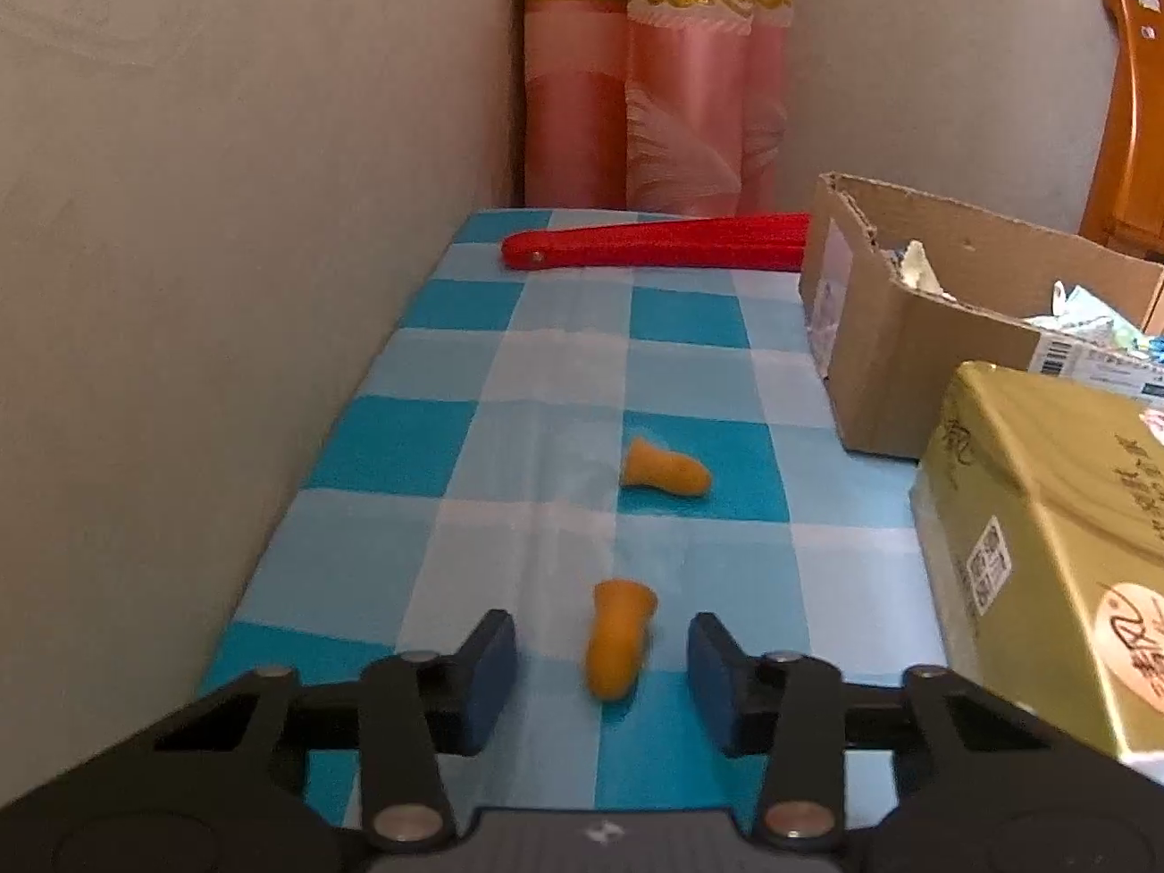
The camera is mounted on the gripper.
straight-line distance the orange foam earplug located at (623, 604) to the cardboard box located at (886, 342) (centimeters) ... 12.2
the cardboard box located at (886, 342) depth (centimeters) ... 20.1
distance from camera to the orange foam earplug located at (623, 604) (centimeters) ... 16.0
the orange foam earplug located at (623, 604) breadth (centimeters) ... 1.3
